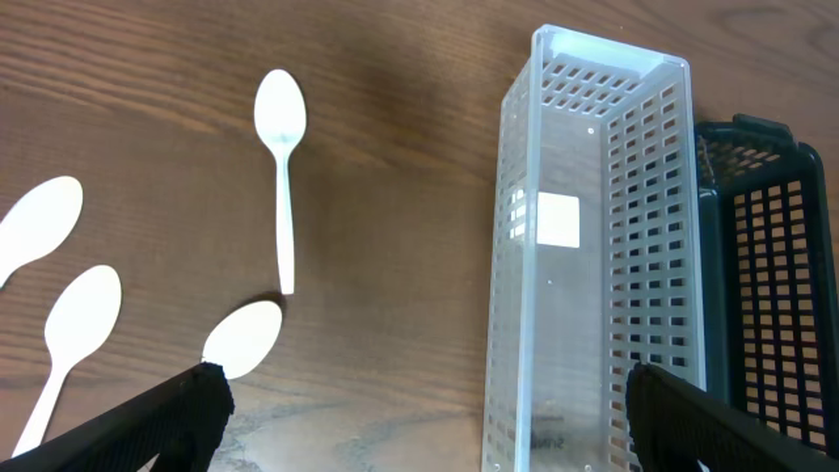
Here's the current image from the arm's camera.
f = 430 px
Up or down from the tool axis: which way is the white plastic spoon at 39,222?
down
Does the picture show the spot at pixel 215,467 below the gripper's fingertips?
yes
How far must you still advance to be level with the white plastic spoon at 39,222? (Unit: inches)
7.3
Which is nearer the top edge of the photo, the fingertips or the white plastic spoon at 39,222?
the white plastic spoon at 39,222
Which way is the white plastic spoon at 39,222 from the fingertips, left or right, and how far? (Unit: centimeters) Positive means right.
-25.6
